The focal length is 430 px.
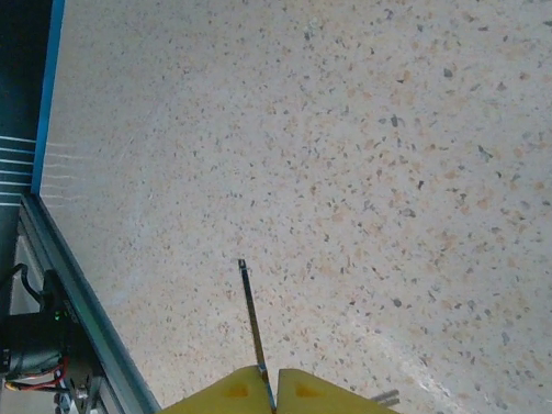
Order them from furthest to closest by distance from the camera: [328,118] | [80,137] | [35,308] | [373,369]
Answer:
[35,308]
[80,137]
[328,118]
[373,369]

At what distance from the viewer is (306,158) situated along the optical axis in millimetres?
217

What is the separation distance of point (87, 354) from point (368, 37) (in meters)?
0.401

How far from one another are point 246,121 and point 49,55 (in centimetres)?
51.6

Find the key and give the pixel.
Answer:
(252, 316)

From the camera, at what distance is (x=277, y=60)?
0.776 ft

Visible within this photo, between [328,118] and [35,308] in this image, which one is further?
[35,308]

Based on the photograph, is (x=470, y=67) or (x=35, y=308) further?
(x=35, y=308)

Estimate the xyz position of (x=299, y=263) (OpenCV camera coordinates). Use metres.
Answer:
(0.012, 0.029, 0.217)

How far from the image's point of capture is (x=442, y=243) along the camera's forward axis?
0.162 metres

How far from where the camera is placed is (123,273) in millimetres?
382

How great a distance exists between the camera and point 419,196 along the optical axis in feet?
0.557

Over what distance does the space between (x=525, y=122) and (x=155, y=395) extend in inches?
12.31

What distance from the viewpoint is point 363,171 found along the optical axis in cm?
19.0

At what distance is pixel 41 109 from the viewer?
2.180 ft

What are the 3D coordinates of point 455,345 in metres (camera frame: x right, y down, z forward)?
(0.066, 0.051, 0.155)

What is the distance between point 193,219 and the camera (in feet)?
0.968

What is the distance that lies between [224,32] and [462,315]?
0.711ft

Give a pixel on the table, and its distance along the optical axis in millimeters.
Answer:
(410, 130), 174 millimeters
